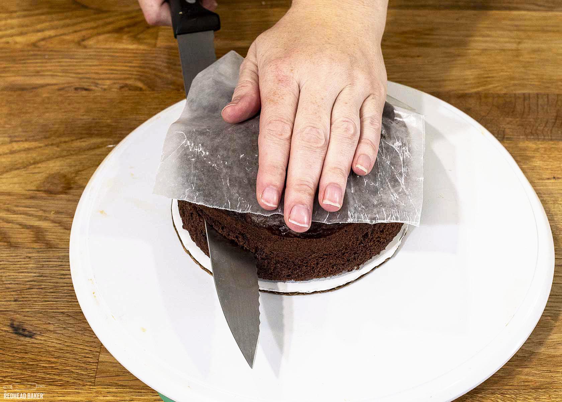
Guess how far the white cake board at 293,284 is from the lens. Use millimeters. 500 millimeters.
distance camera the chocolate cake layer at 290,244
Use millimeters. 475 millimeters.
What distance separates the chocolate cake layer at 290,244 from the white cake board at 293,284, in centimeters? 3.7 centimeters.
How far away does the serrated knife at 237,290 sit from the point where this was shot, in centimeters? 46.8 centimeters.
